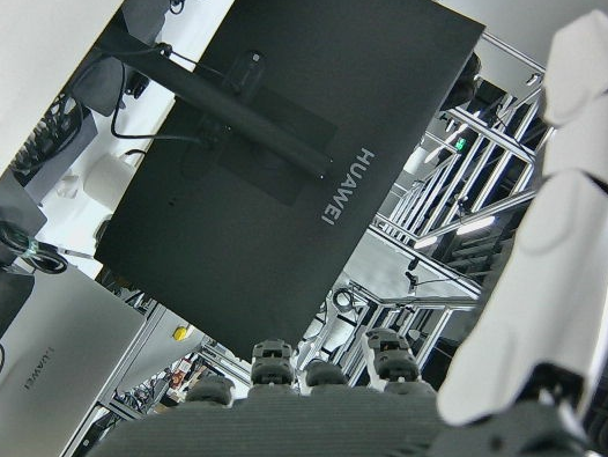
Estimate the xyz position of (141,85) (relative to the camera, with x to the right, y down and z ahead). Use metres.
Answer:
(-0.220, -0.194, 0.720)

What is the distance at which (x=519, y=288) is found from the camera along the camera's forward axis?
85mm

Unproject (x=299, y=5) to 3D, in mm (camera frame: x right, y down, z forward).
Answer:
(-6, -290, 702)

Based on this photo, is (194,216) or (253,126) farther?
(194,216)

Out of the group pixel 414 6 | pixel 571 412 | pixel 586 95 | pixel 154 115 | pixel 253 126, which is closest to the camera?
pixel 571 412

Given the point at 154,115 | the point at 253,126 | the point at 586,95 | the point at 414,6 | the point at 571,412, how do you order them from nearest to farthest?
the point at 571,412
the point at 586,95
the point at 253,126
the point at 414,6
the point at 154,115

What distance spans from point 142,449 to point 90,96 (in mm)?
593

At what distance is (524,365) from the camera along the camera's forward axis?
0.079 metres

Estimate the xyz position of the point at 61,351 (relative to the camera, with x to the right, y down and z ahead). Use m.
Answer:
(-0.377, 0.191, 0.815)

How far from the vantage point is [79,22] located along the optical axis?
1.415ft

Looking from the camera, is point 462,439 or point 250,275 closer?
point 462,439

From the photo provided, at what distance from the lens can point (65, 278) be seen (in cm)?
81.6

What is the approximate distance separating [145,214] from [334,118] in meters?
0.281

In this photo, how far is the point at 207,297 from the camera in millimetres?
695

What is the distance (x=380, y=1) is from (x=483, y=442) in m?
0.688

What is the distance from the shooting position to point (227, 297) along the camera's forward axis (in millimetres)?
692

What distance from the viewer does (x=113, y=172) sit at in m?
0.759

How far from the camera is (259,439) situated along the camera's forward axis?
9.8cm

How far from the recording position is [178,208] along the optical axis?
705 millimetres

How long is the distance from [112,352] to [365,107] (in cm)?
52.9

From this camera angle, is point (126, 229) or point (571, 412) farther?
point (126, 229)

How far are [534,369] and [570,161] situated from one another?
0.115ft

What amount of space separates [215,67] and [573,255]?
2.231 feet
